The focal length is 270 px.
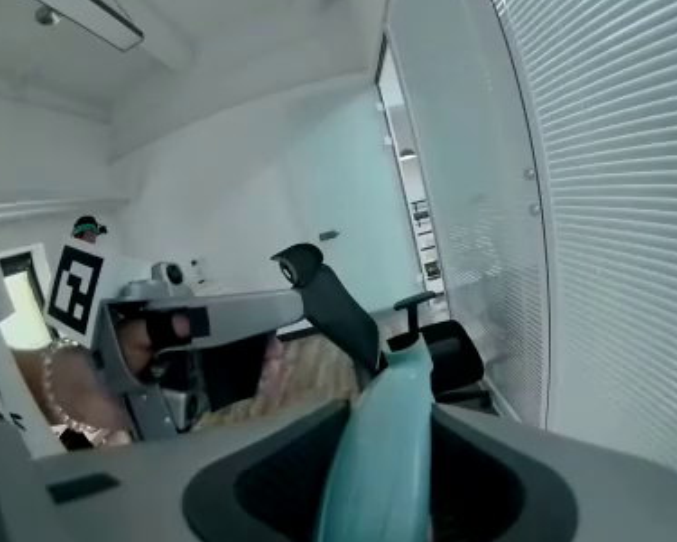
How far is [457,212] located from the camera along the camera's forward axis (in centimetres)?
122.3

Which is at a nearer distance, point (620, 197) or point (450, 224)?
point (620, 197)

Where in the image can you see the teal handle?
[369,506]

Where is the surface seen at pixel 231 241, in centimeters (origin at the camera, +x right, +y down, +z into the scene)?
(-109.9, -30.3, 277.7)

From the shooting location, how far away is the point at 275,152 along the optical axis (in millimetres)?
2568

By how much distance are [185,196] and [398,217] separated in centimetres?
222.5

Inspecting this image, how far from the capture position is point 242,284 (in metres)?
2.858

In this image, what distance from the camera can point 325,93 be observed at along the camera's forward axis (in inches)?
94.99

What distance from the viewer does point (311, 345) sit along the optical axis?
2.763 m

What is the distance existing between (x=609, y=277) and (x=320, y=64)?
2.953 metres

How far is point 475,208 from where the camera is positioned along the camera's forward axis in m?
1.006

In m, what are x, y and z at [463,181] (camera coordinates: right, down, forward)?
(0.530, -0.396, 1.062)

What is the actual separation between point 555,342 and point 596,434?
306 mm

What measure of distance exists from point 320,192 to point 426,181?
126.9 centimetres

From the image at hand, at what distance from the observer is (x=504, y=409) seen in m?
1.124

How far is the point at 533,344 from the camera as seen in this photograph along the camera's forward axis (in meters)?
0.769

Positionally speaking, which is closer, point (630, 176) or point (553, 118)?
point (630, 176)

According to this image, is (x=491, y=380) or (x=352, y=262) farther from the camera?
(x=352, y=262)
